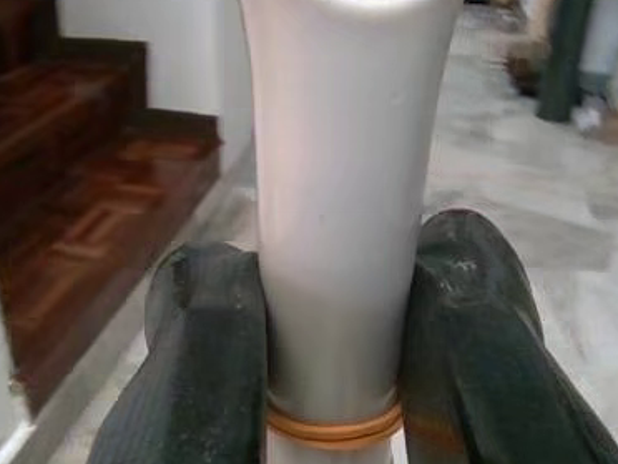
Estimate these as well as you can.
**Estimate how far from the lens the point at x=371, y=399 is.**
91 millimeters

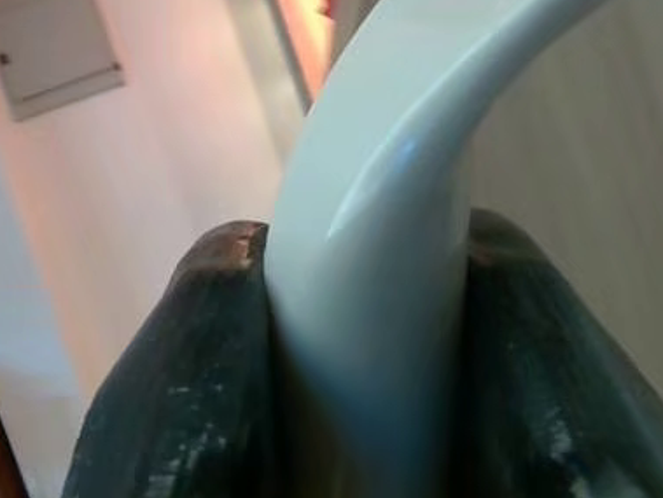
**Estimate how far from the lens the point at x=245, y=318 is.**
66 millimeters

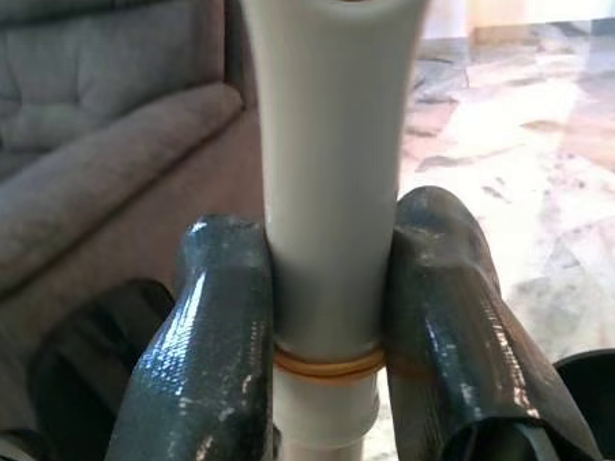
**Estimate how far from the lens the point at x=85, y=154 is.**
895 millimeters

